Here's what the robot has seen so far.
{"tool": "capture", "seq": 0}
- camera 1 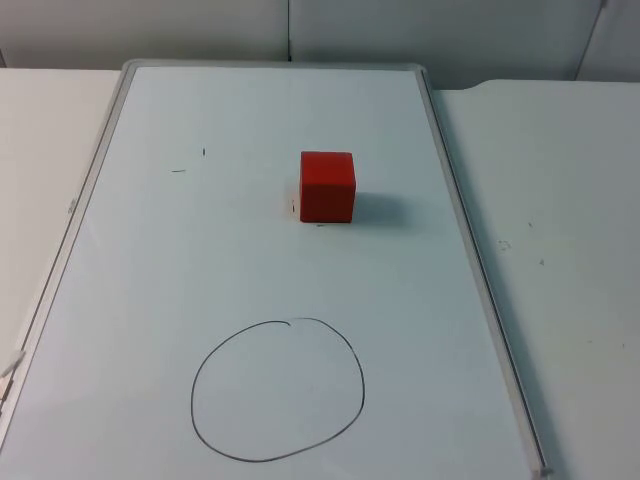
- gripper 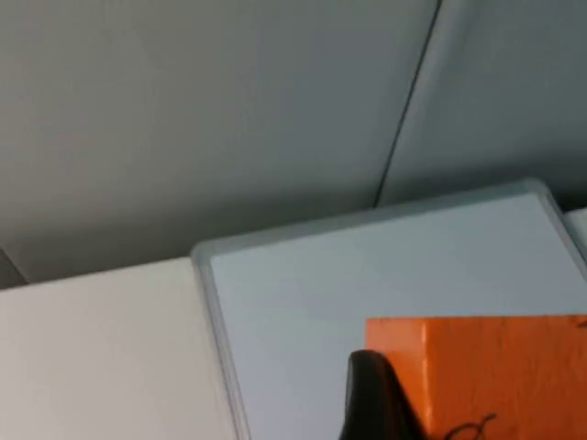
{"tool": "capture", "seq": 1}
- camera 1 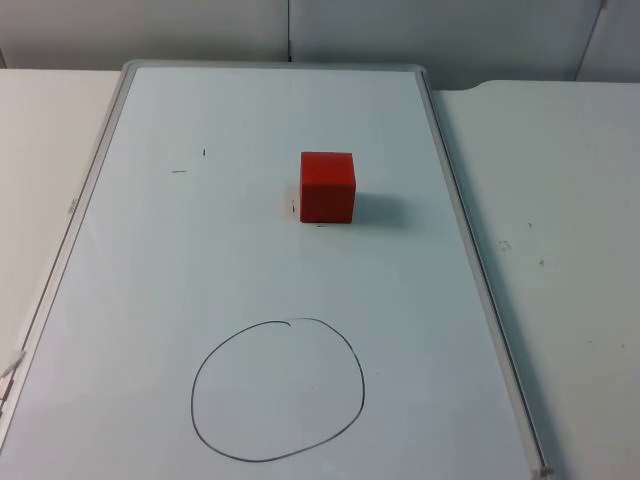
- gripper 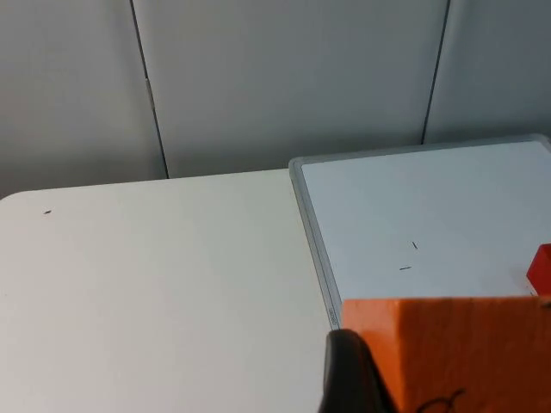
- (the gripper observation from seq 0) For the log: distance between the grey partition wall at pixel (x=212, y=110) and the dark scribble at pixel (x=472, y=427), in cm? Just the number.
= 41.6
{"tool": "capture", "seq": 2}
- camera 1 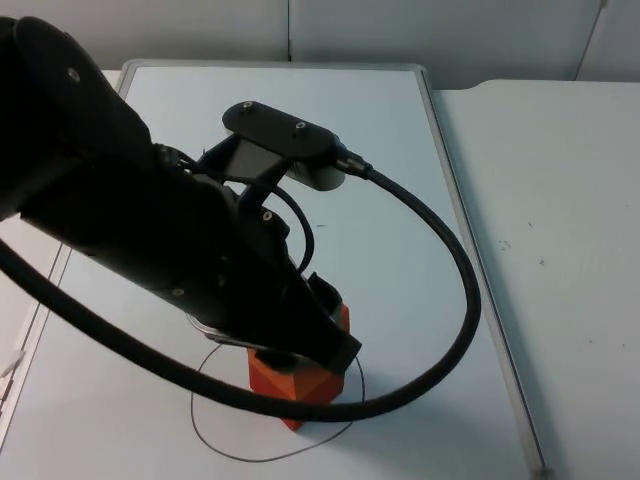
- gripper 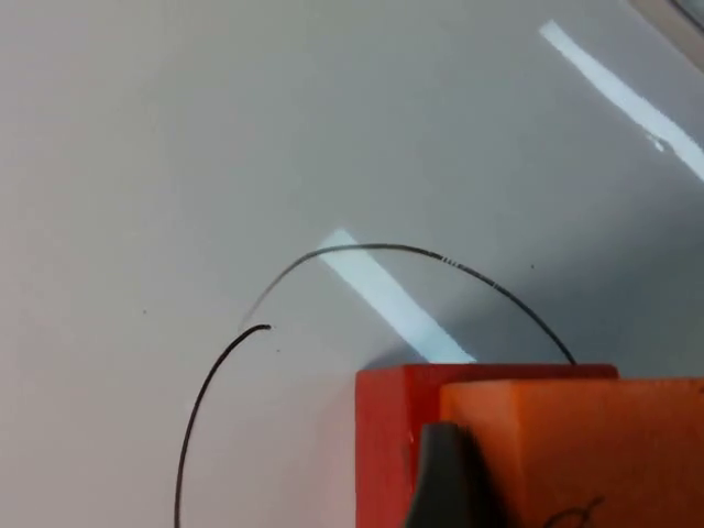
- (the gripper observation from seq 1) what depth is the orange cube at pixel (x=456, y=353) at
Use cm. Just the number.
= 9.7
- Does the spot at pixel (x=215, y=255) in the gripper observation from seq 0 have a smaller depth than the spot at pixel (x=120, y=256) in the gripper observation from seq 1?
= yes
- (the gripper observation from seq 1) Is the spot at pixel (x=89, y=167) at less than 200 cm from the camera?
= yes
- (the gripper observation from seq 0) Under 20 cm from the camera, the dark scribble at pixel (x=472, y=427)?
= yes
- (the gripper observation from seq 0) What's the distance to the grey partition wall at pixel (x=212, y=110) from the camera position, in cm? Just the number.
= 47.6
